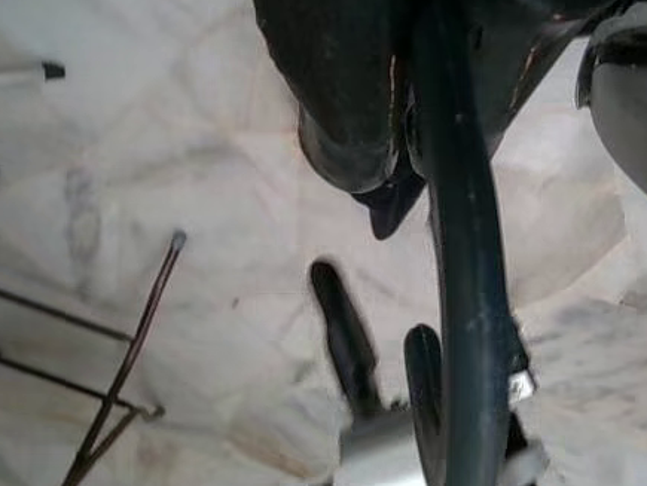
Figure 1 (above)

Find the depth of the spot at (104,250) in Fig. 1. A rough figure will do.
About 48 inches.
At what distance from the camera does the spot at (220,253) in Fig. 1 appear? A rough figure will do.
Estimated at 45 inches.
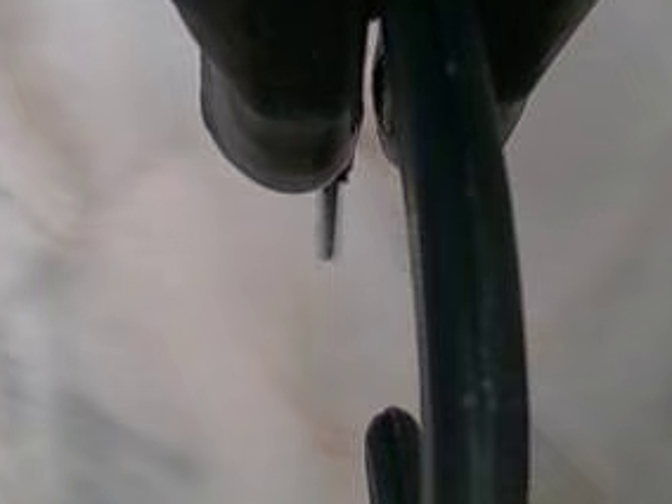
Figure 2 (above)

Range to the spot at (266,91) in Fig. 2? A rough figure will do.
3 inches or so.
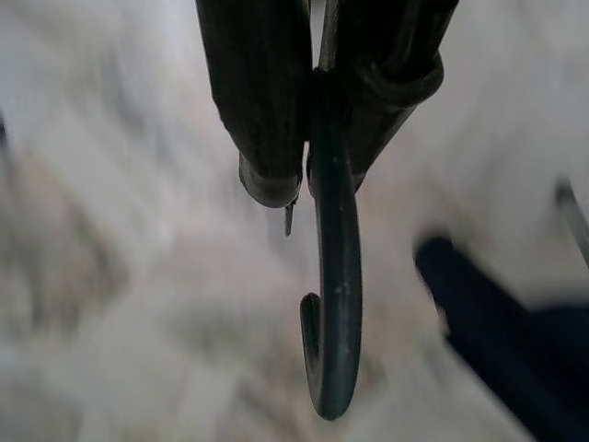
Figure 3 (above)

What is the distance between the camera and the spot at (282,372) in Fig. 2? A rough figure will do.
It's about 27 inches away.
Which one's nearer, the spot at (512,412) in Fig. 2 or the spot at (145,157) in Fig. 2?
The spot at (512,412) in Fig. 2 is closest.
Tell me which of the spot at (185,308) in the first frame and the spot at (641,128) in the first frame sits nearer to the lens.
The spot at (641,128) in the first frame, by the look of it.
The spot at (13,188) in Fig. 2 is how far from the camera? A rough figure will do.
26 inches.
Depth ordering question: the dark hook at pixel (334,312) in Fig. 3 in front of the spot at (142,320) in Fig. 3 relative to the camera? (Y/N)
Y
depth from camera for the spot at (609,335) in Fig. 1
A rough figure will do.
Somewhere near 42 inches.
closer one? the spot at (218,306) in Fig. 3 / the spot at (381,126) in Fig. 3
It looks like the spot at (381,126) in Fig. 3 is nearer.
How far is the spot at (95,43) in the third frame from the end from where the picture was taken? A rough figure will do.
About 38 inches from the camera.
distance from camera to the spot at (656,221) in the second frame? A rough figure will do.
26 inches from the camera.
